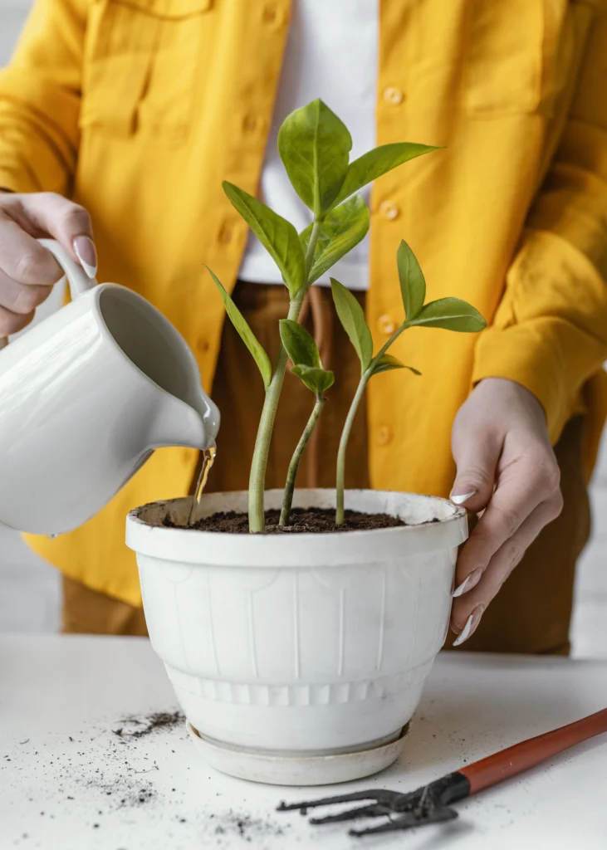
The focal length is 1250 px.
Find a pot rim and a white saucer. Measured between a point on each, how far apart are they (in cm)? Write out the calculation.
Pot rim: at (307, 544), depth ~ 62.9 cm
White saucer: at (296, 763), depth ~ 66.9 cm
Offset in the image plane ~ 12.1 cm
Depth offset = 66.9 - 62.9 = 4.0 cm
Straight-line distance = sqrt(offset in the image plane**2 + depth offset**2) = sqrt(12.1**2 + 4.0**2) = 12.7 cm
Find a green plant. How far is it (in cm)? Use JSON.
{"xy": [308, 263], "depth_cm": 69.0}
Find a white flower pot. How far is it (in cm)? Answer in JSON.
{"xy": [297, 627], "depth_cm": 64.0}
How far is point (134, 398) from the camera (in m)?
0.688
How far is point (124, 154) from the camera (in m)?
0.994
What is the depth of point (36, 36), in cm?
102.8
